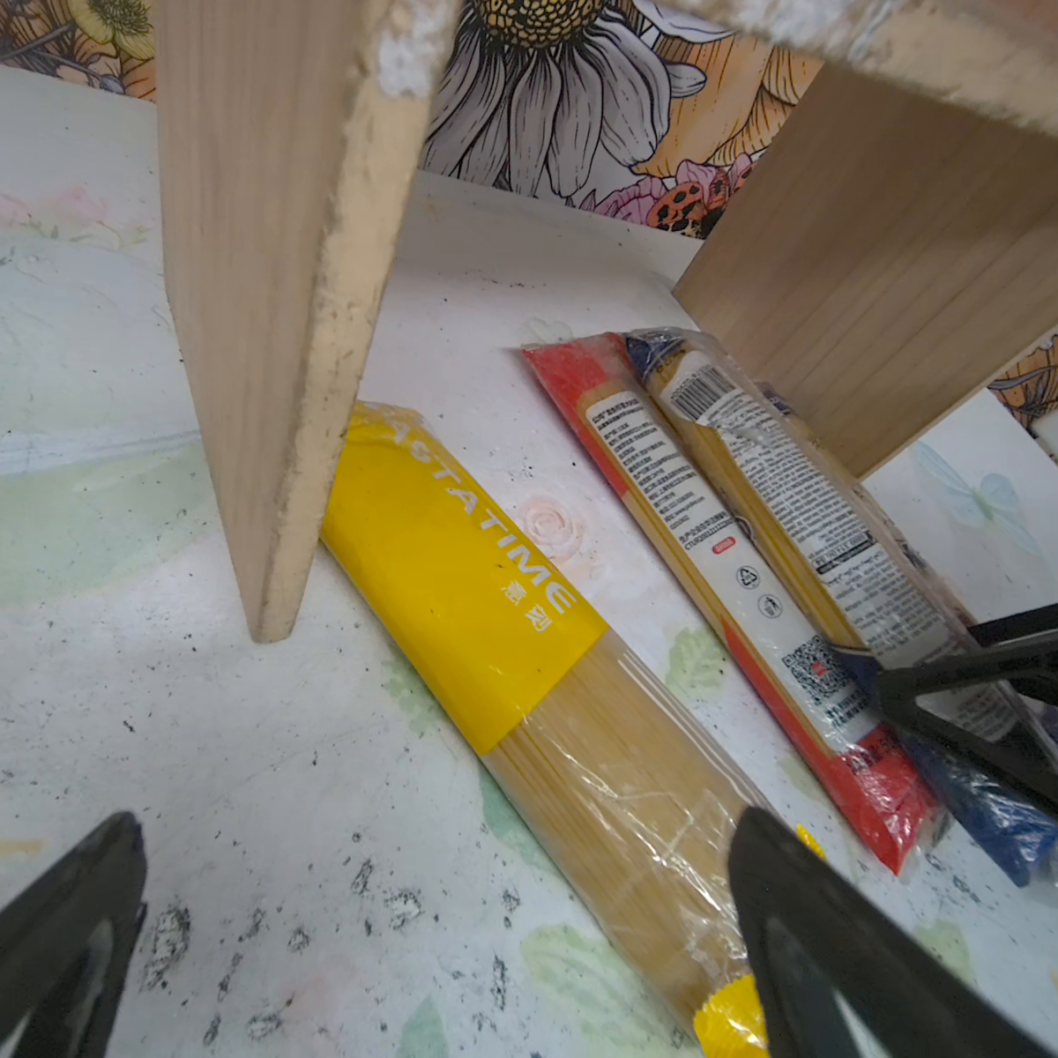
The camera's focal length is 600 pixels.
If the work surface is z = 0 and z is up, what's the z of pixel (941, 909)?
It's 0 mm up.
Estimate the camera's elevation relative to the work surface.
It's 217 mm up.
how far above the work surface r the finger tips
The tips are 116 mm up.
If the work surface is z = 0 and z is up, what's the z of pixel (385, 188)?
It's 169 mm up.
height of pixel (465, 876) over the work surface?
It's 0 mm up.
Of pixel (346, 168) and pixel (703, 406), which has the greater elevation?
It's pixel (346, 168).
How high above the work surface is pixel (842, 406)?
It's 40 mm up.
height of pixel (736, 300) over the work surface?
Its height is 34 mm.
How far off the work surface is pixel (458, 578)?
Its height is 32 mm.
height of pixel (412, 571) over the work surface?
It's 29 mm up.
